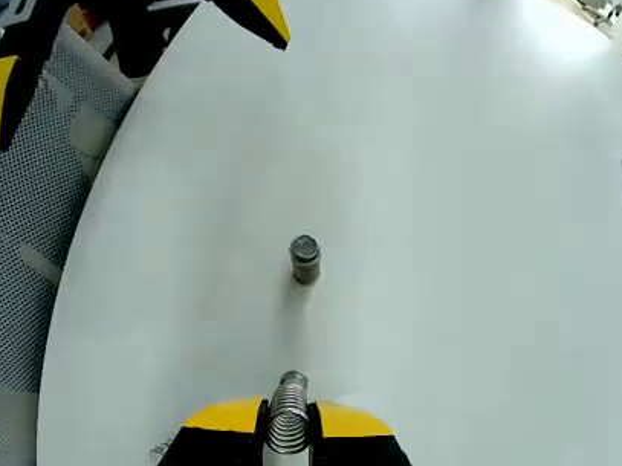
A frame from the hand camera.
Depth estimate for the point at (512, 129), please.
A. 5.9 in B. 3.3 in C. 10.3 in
C

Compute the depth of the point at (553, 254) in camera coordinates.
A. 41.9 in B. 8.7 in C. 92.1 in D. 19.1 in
B

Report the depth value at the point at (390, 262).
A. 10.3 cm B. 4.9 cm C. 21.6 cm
C

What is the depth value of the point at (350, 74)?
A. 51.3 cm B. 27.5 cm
B

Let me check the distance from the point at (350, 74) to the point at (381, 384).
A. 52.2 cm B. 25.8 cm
B

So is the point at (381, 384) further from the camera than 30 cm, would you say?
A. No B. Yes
A

